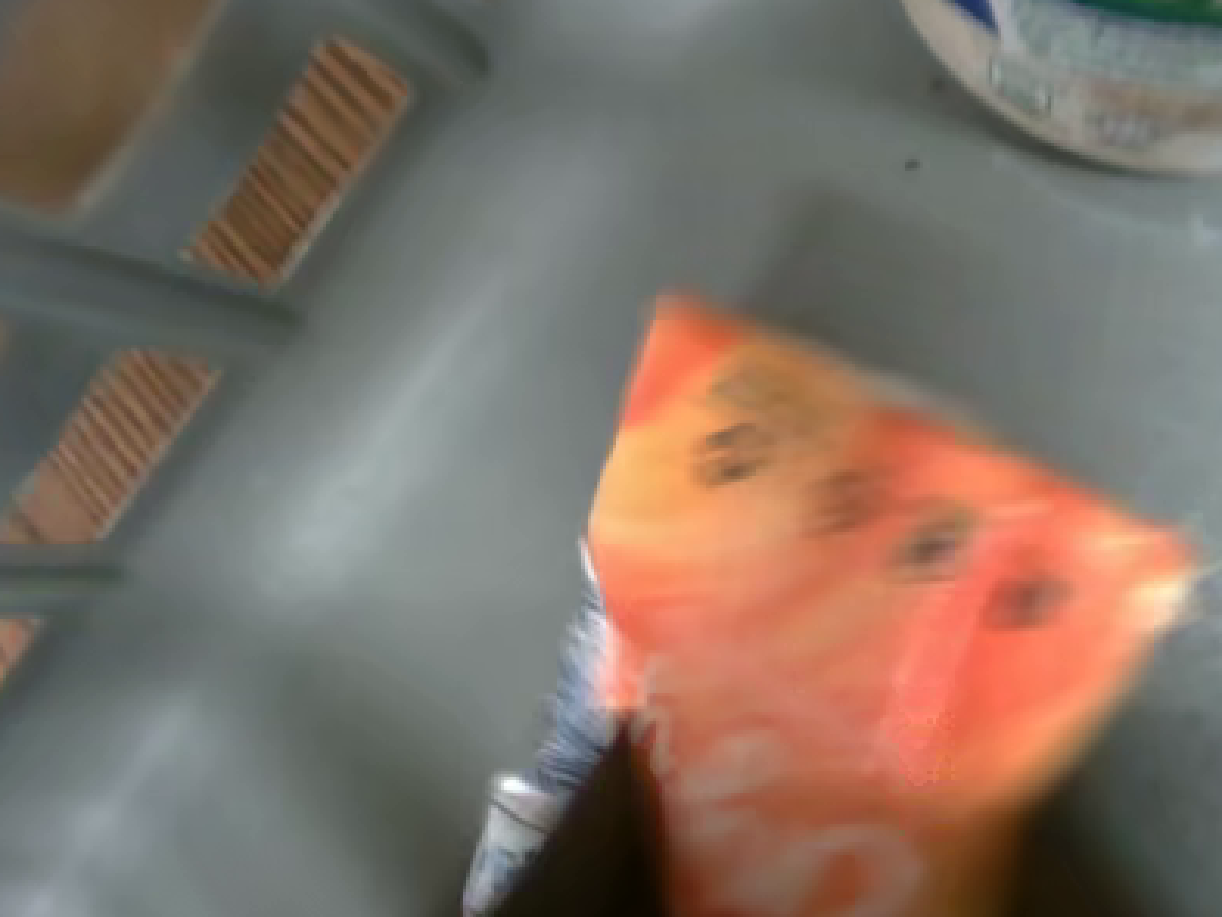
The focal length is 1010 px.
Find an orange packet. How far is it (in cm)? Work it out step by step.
Location: (890, 604)
Edge pixels: (598, 575), (1030, 802)
Span in the image = √((1030 - 598)² + (802 - 575)²) = 488 px
Actual span ≈ 3.5 cm
Depth = focal length · actual span / span in the image = 1010 · 3.5 / 488 = 7.2 cm
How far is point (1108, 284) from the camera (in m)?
0.104
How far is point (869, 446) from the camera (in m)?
0.079
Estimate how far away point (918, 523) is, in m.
0.076
